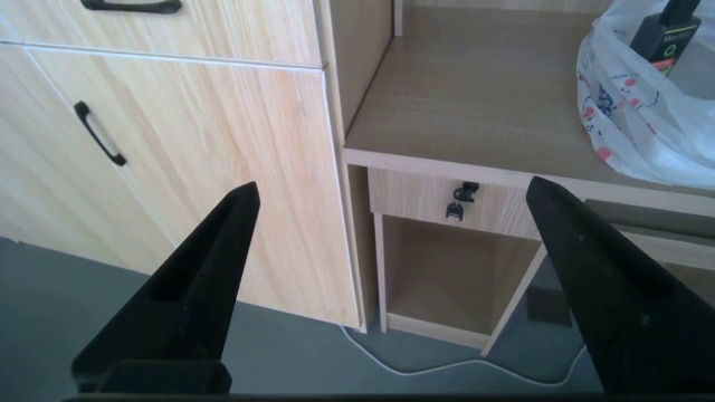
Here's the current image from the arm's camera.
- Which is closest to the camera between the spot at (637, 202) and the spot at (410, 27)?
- the spot at (637, 202)
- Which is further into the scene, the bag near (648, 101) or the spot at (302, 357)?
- the spot at (302, 357)
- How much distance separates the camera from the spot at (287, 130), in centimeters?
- 48.0 centimetres
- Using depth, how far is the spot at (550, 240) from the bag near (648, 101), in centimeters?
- 39.9 centimetres
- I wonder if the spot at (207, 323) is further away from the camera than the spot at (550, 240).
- no
